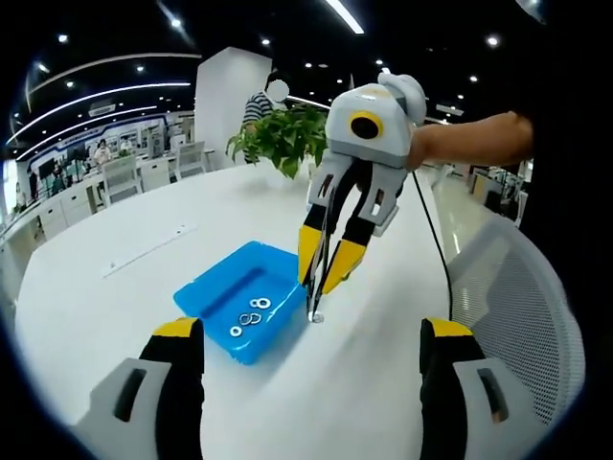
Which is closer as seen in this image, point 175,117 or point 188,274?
point 188,274

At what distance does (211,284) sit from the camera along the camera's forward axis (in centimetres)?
25.2

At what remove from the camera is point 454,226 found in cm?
251.7

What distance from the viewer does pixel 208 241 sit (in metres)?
0.407

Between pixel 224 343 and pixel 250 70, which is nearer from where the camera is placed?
pixel 224 343

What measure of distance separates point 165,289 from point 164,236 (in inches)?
8.18

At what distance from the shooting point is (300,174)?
103.7 cm

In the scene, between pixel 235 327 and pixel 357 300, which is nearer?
pixel 235 327

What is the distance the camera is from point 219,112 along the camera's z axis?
2576 millimetres

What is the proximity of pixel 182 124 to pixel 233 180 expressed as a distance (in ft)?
16.941

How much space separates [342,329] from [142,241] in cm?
49.7

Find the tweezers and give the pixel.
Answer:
[319,277]

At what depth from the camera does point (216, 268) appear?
10.21 inches

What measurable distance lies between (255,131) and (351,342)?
0.718 m

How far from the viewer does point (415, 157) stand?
7.63 inches

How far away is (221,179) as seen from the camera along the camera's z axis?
91.6 centimetres

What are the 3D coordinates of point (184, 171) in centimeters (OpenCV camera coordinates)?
(-164.4, -77.5, 218.7)

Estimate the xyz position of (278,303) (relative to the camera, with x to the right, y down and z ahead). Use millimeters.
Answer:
(-46, 103, 272)
